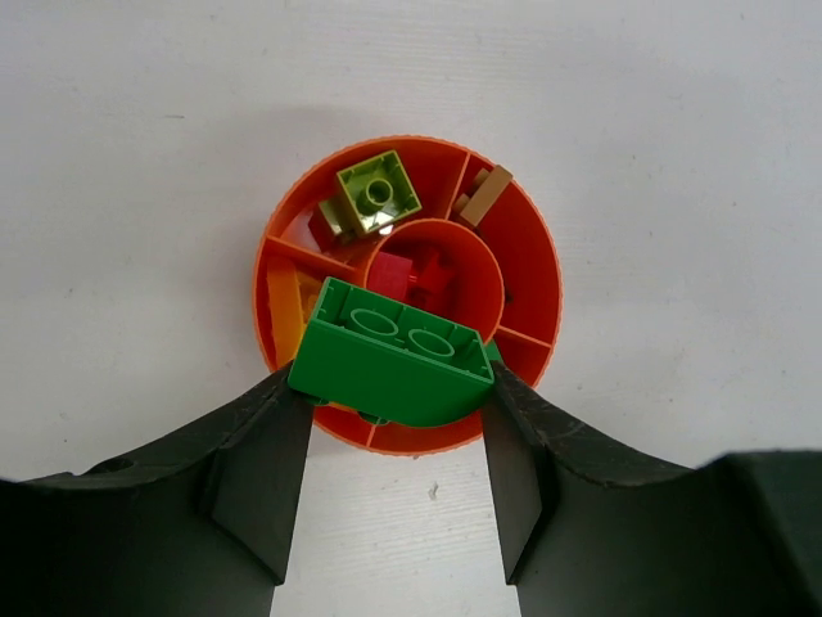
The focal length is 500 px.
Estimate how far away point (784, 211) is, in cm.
42.0
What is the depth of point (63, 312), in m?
0.274
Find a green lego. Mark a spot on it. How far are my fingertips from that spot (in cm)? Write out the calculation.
Where the fingertips would meet: pixel (394, 370), depth ≈ 14.9 cm
Green lego: pixel (375, 354), depth ≈ 11.5 cm
Ahead = object depth − fingertip depth = 11.5 − 14.9 = -3.4 cm
Right of the fingertips ≈ -0.3 cm
Down from the fingertips ≈ -0.8 cm
Total distance = √(ahead² + right² + down²) = √((-3.4)² + (-0.3)² + (-0.8)²) = 3.5 cm
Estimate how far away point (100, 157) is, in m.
0.279
